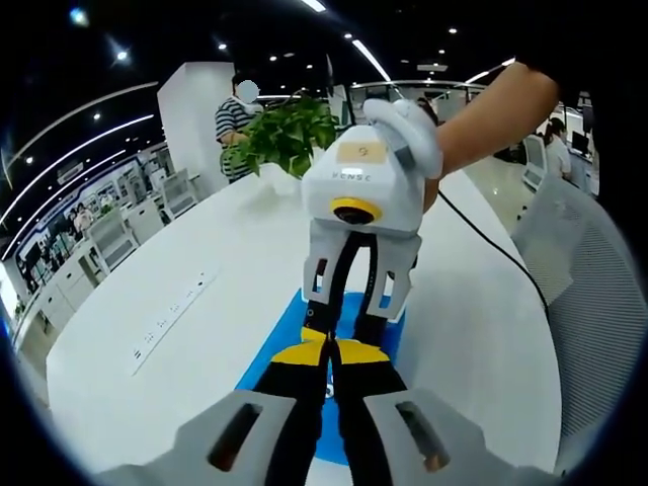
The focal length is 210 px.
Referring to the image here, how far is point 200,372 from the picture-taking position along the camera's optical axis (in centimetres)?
20.6

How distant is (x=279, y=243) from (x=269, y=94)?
210.63 inches

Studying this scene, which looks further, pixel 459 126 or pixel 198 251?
pixel 198 251

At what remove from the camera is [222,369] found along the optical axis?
211 millimetres

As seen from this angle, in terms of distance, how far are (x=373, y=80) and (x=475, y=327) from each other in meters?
6.27

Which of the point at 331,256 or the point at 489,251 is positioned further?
the point at 489,251

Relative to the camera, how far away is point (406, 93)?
4.63 metres

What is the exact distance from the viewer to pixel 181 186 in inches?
85.43

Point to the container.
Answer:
(278, 349)

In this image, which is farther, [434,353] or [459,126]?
[434,353]

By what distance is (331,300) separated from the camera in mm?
158

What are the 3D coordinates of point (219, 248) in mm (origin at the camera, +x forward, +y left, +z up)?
(478, 270, -11)

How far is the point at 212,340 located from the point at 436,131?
340 mm

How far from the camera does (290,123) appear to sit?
525 mm

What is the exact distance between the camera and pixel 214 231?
57.8 centimetres

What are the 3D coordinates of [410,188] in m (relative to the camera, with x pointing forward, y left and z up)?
(0.104, -0.043, 0.029)

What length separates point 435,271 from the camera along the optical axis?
298 mm

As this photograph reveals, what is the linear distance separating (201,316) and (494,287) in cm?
45.9
